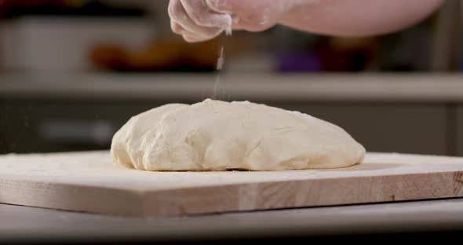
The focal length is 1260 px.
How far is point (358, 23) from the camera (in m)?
1.53
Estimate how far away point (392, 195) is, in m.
1.22
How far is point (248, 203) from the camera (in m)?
1.14
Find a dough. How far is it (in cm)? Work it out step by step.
Pixel: (231, 139)
Endpoints: (113, 137), (365, 151)
Size in the image = sqrt((365 - 113)^2 + (151 - 137)^2) = 252 px
Physical size: about 26.0 cm
Depth = focal length * physical size / size in the image = 1260 * 26.0 / 252 = 130.0 cm
